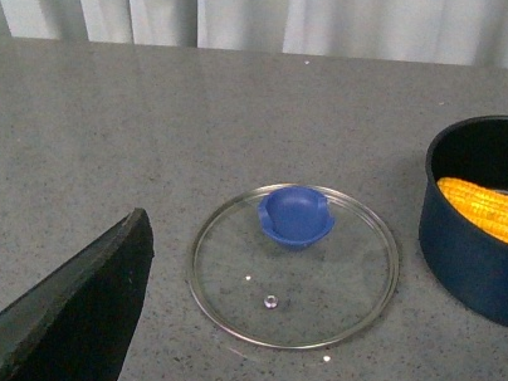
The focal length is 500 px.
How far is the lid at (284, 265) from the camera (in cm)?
40.0
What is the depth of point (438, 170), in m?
0.427
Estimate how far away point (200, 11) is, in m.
0.722
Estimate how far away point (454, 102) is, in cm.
63.8
